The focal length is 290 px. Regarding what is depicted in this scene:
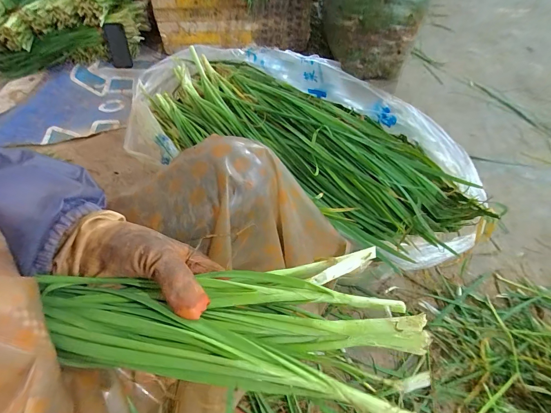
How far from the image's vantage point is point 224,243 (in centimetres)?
26.8

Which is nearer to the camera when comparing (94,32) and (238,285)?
(238,285)

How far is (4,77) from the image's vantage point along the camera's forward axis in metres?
1.05

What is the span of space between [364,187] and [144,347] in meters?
0.36

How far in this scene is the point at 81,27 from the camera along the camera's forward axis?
1025mm

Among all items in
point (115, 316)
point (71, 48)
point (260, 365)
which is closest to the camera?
point (260, 365)

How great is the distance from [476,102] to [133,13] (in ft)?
4.33

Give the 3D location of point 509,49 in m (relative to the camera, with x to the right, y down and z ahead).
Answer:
(0.953, -0.640, 1.198)

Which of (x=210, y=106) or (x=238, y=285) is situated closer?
(x=238, y=285)

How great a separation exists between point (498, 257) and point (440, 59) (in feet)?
2.92

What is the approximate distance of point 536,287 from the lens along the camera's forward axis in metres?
0.67

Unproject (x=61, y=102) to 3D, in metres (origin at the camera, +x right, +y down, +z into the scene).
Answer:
(-0.746, -0.363, 1.023)

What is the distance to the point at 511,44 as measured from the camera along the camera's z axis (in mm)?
1212

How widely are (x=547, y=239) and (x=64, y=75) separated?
5.315 ft

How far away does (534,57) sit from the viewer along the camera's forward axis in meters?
1.14

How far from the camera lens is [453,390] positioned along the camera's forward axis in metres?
0.55

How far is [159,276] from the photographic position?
206mm

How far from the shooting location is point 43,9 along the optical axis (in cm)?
101.3

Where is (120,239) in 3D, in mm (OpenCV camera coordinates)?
(-117, 25, 223)

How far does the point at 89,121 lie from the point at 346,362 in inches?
41.28

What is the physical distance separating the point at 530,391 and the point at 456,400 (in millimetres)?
125

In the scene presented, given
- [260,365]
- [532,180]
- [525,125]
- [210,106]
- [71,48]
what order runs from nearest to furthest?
[260,365]
[210,106]
[532,180]
[525,125]
[71,48]
